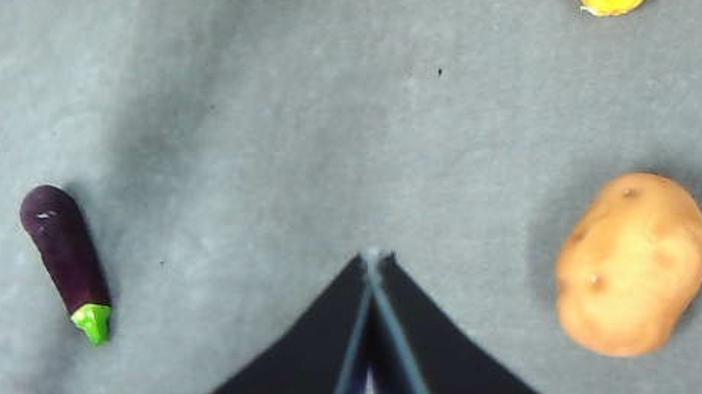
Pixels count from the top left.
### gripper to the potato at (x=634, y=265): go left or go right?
right

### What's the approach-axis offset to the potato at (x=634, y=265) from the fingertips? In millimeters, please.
163mm

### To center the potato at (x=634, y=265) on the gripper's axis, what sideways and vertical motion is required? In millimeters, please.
121mm right, 100mm down

